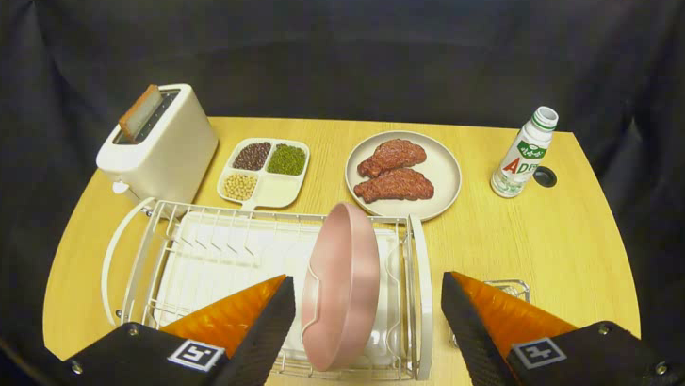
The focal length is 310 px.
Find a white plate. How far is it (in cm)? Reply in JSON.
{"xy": [441, 166], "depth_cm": 55.8}
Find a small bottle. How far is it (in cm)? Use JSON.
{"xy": [520, 161], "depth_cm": 43.9}
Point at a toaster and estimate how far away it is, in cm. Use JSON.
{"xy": [152, 159], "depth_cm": 37.7}
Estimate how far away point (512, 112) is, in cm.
64.9
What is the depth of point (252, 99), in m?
0.654
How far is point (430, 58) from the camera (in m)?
0.562
